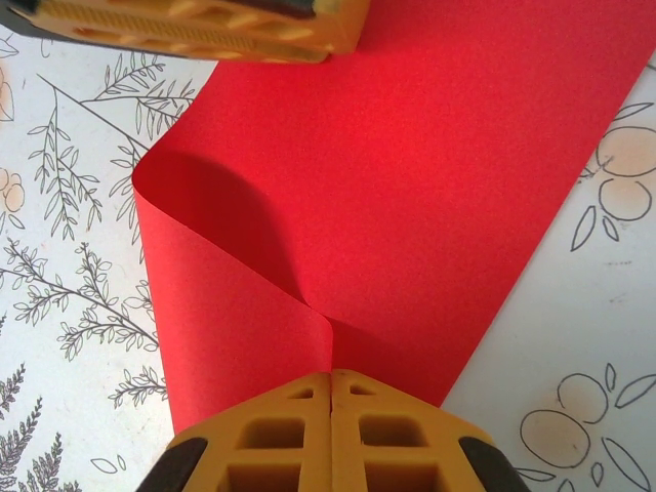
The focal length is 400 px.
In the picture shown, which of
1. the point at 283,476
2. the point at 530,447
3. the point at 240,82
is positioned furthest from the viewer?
the point at 240,82

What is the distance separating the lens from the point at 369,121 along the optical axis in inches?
3.92

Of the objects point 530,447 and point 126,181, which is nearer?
point 530,447

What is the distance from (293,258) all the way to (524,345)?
5.6 cm

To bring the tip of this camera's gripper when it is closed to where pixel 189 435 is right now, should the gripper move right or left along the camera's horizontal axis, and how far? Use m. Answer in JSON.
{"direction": "left", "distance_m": 0.023}

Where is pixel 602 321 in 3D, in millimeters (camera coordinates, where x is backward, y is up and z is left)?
(-82, -16, -56)

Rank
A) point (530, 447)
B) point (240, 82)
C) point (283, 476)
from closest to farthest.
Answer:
1. point (283, 476)
2. point (530, 447)
3. point (240, 82)

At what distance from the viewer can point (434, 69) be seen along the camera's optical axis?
0.096 meters

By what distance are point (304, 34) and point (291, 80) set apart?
0.032m

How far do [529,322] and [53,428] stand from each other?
0.136 meters

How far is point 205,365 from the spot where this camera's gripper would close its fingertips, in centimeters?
3.5

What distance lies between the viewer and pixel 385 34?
3.95 inches

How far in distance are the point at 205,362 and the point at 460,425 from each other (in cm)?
6.6

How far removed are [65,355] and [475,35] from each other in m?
0.144

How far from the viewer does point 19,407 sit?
0.412ft

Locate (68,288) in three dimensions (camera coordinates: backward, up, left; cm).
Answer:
(-12.5, -1.4, 8.1)

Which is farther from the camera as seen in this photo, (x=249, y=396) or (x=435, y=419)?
(x=249, y=396)

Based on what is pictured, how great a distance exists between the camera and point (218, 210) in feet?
0.363

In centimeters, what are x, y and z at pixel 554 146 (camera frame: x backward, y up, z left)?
(-8.7, 2.1, -4.9)

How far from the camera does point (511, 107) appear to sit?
0.293 feet

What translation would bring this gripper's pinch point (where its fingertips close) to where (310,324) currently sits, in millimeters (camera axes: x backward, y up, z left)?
(-6, 15, 5)

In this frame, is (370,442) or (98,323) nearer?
(370,442)

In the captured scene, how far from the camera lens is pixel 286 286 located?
0.103m

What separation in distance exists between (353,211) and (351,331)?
2.9 centimetres

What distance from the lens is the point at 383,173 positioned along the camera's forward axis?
0.319ft

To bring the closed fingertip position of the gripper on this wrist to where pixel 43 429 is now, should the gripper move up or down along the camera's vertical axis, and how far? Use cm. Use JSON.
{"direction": "down", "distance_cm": 2.2}

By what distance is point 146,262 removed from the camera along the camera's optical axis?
0.379 ft
